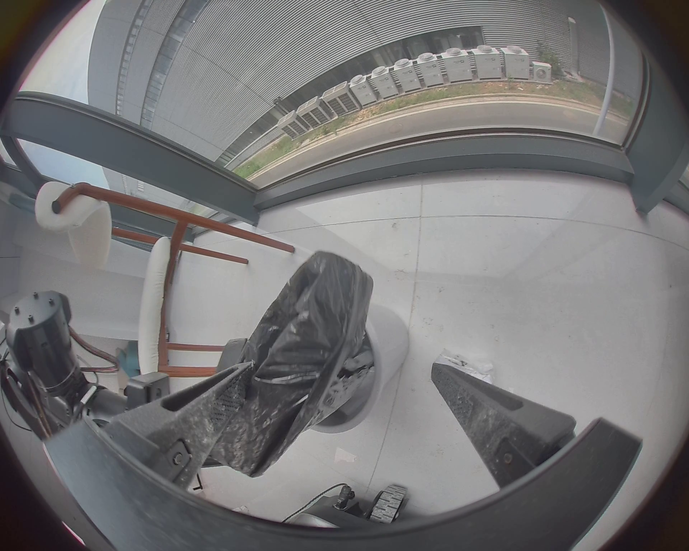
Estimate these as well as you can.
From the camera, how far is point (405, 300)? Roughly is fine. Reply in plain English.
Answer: The distance between the lens and point (405, 300) is 436 mm.
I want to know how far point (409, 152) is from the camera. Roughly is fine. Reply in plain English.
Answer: The distance from the camera to point (409, 152) comes out to 440 mm.
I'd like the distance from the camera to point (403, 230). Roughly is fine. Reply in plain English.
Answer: Relative to the camera, point (403, 230) sits at a depth of 470 mm.
